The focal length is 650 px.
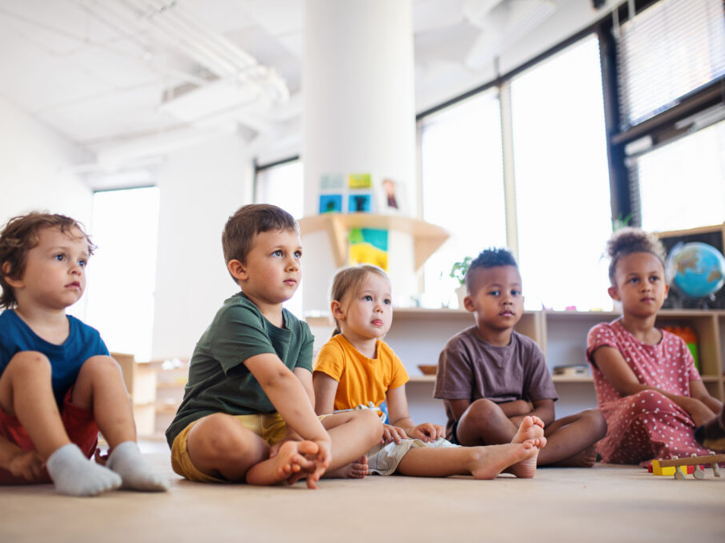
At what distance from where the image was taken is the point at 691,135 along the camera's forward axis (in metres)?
3.98

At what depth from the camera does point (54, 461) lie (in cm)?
105

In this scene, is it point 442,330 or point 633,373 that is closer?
point 633,373

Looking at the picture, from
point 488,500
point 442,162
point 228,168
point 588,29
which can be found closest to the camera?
point 488,500

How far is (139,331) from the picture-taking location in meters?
7.29

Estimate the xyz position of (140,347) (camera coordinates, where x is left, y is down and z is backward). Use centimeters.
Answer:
(249, 86, -724)

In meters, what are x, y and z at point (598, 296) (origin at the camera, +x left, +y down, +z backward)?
(-1.58, 0.17, -4.37)

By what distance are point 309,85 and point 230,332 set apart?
2966mm

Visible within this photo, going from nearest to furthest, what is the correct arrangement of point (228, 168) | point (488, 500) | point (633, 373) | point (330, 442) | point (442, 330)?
1. point (488, 500)
2. point (330, 442)
3. point (633, 373)
4. point (442, 330)
5. point (228, 168)

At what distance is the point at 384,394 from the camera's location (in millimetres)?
1873

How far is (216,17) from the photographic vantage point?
5.41 meters

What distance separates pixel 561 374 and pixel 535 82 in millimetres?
2929

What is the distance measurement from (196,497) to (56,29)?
18.3ft

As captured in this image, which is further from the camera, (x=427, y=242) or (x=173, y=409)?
(x=173, y=409)

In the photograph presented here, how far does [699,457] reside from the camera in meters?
1.33

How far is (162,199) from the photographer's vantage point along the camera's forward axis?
24.0ft

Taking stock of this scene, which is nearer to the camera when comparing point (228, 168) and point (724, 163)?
point (724, 163)

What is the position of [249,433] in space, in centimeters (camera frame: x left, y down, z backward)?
(21, 31, -122)

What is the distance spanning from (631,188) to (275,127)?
3.65m

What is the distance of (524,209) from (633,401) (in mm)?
3252

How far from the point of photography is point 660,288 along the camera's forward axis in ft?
7.70

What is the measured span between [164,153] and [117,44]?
69.7 inches

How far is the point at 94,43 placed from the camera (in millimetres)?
5378
